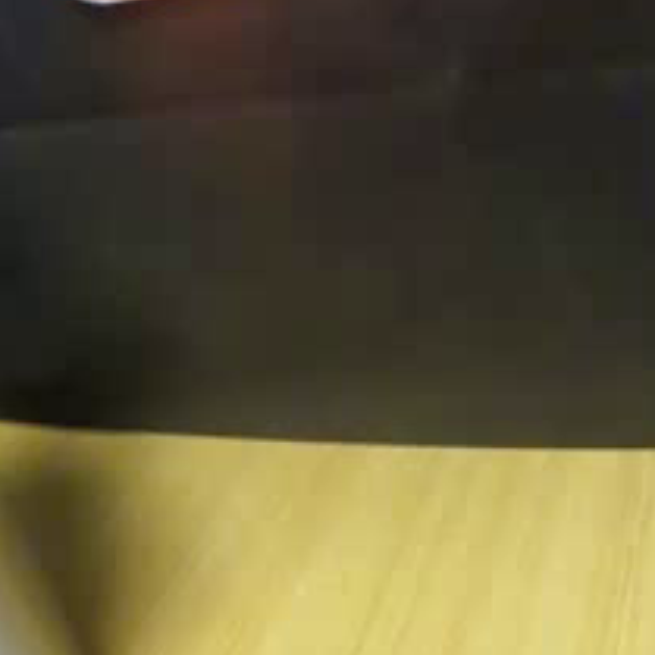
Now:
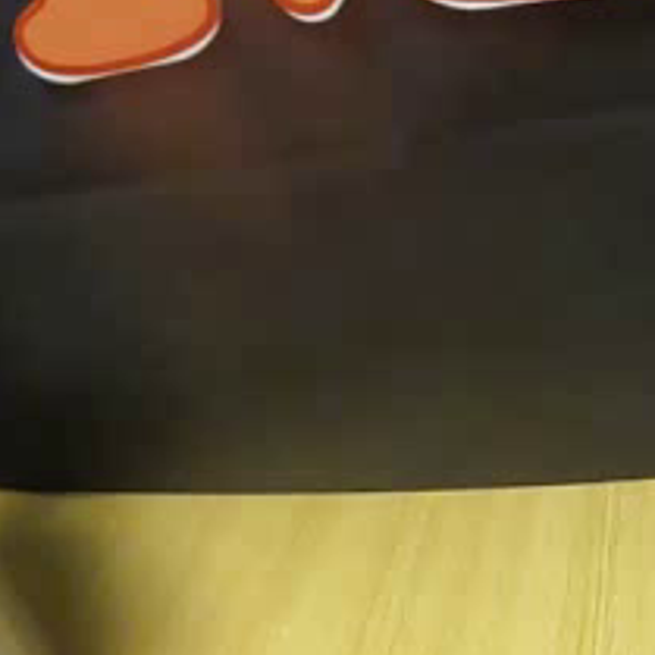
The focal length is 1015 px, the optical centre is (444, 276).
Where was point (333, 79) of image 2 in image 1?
[388, 12]
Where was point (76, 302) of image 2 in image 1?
[104, 235]
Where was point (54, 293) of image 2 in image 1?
[81, 224]
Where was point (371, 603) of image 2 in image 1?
[390, 562]
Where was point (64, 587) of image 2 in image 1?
[71, 531]
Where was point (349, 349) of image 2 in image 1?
[386, 297]
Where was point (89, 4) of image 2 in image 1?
out of view
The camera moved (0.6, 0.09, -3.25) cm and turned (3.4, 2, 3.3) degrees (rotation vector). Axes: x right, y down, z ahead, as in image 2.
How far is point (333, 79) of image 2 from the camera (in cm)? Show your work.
Same point in image 1: (388, 12)
Lens distortion: too large to triangulate
Estimated depth ~ 55.2 cm
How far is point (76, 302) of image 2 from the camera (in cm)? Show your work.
Same point in image 1: (104, 235)
Lens distortion: too large to triangulate
Estimated depth ~ 68.1 cm
